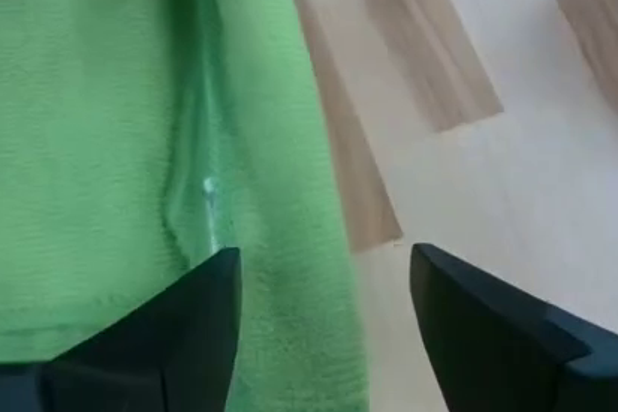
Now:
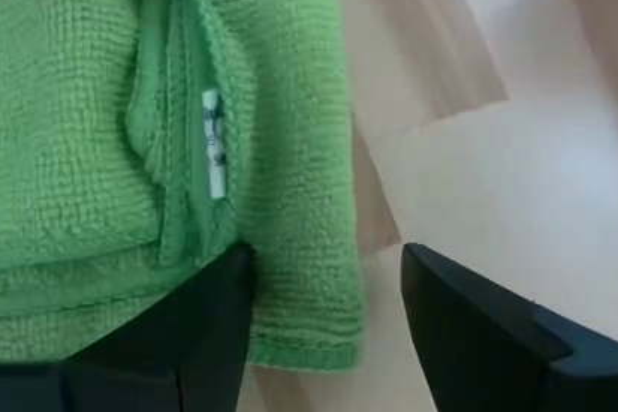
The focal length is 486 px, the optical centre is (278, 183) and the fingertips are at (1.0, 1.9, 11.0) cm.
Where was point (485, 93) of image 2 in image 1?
[483, 107]
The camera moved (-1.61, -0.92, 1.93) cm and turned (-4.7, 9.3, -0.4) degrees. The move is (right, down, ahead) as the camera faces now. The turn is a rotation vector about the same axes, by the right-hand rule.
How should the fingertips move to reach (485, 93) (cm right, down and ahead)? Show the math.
In image 1: (483, 107)
Lens distortion: small
Corrected for the turn = (483, 107) rotated by (4.7, -9.3, 0.4) degrees = (398, 72)
Parallax in x = 398 - 485 = -87 px
Pixels from centre = 398 - 278 = 120 px
Depth = (focal length * move right - pixels from centre * move ahead) / parallax = (486 * (-1.61) - 120 * 1.93) / (-87) = (-782.46 - 231.6) / (-87) = -1014.06 / (-87) = 11.7 cm
Right of the camera = (x - centre x) * depth / focal length = (485 - 278) * 11.7 / 486 = 5.0 cm
Down from the camera = (y - centre y) * depth / focal length = (93 - 183) * 11.7 / 486 = -2.2 cm
From the fingertips = (right, down, depth) - fingertips = (5.0, -2.2, 11.7) - (1.0, 1.9, 11.0) = (4.0, -4.1, 0.7) cm
Would the fingertips close on that exact spot? no
